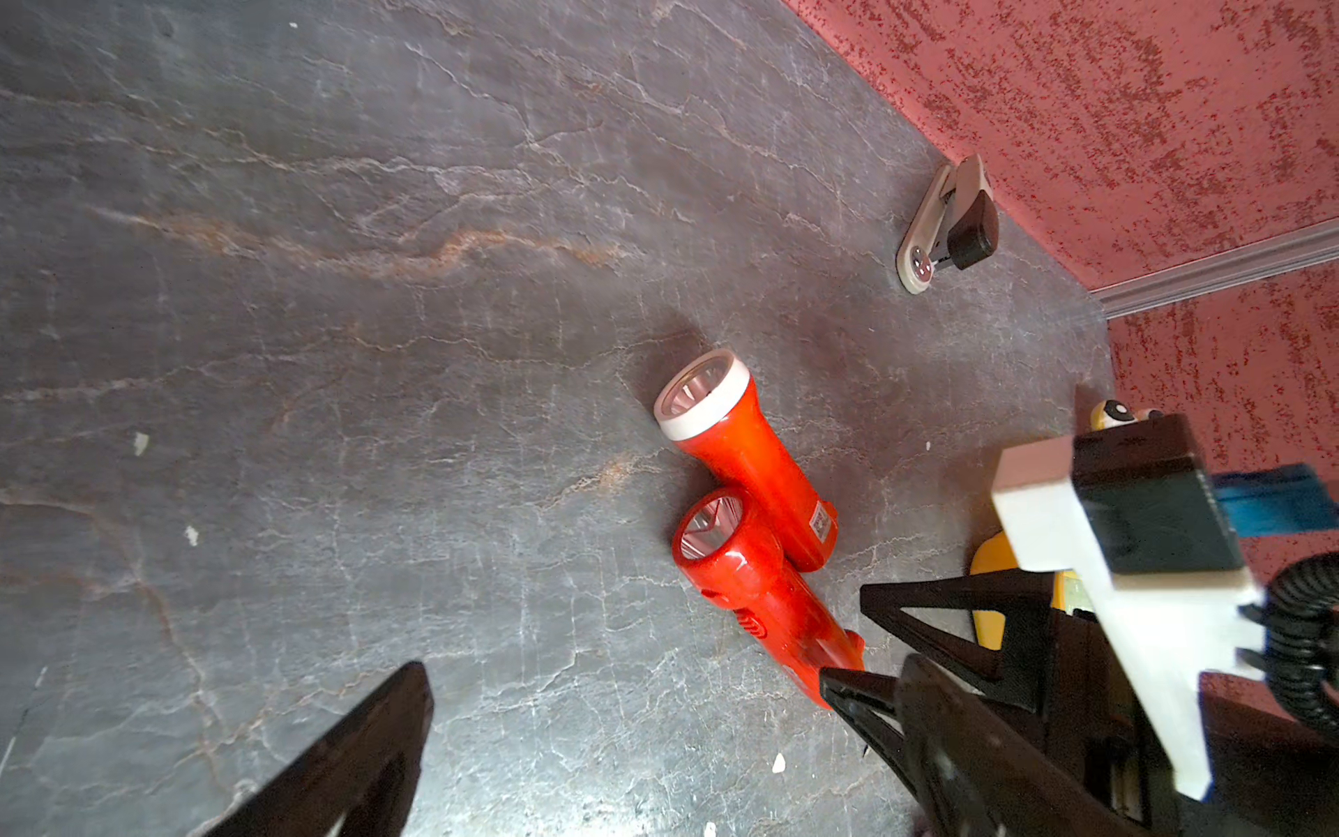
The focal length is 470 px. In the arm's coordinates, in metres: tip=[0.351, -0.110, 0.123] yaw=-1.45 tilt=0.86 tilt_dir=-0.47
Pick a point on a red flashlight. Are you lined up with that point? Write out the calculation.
Red flashlight: at (708, 413)
Spot straight below the gripper: (512, 606)
Gap right in the image ≈ 0.065 m
Gap up in the image ≈ 0.072 m
Image right, in the arm's axes = (cos(yaw), sin(yaw)) = (cos(-1.45), sin(-1.45)) = (0.121, -0.993)
Image up, in the arm's axes = (-sin(yaw), cos(yaw)) = (0.993, 0.121)
Move = gap right × image right + gap up × image up = 0.065 × (0.121, -0.993) + 0.072 × (0.993, 0.121) = (0.079, -0.056) m
Goal = tip + move = (0.351, -0.110) + (0.079, -0.056) = (0.430, -0.166) m
Distance to move = √(0.079² + (-0.056)²) = 0.097 m
Lined up (within 0.02 m)? 0.097 ≥ 0.02, so no
